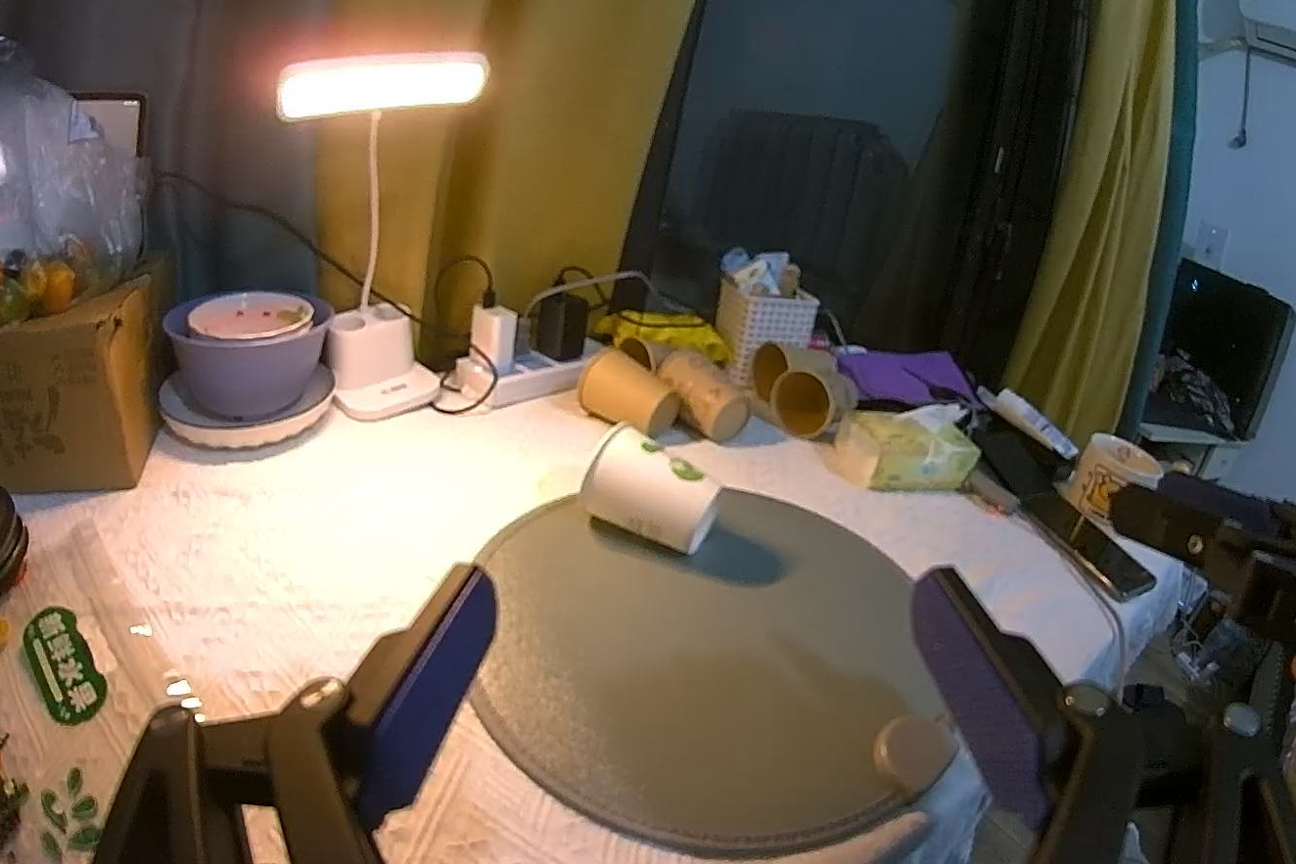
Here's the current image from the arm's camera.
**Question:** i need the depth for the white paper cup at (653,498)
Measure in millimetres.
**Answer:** 411 millimetres, roughly.

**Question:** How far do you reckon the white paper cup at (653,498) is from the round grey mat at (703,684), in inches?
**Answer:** Roughly 5.5 inches.

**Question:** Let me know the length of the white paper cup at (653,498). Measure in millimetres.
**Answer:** Roughly 95 millimetres.

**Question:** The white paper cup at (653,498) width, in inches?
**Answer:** About 2.5 inches.

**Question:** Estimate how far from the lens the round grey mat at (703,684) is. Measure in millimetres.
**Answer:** The camera is 314 millimetres from the round grey mat at (703,684).

